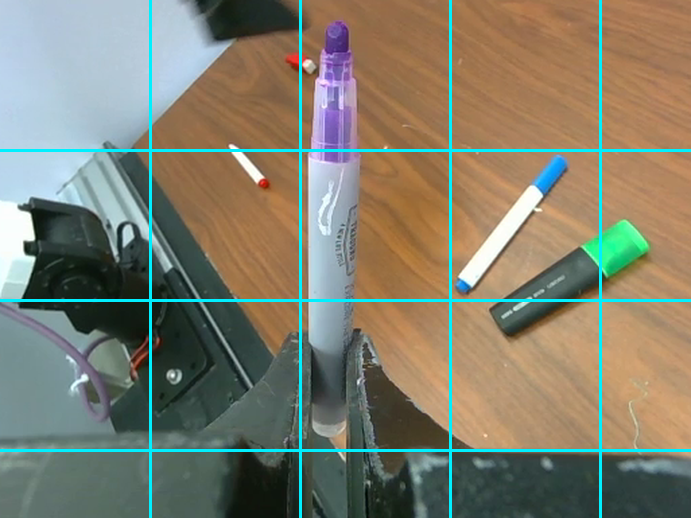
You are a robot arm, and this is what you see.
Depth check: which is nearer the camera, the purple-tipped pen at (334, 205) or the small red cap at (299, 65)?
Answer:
purple-tipped pen
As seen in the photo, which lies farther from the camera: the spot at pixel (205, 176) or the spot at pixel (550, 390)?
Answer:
spot at pixel (205, 176)
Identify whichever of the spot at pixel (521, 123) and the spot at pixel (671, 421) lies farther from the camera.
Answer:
spot at pixel (521, 123)
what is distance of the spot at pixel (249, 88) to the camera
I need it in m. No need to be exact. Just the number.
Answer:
0.61
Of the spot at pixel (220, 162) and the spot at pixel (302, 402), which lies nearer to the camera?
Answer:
spot at pixel (302, 402)
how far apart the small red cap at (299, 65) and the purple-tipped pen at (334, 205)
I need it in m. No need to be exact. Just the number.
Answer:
0.51
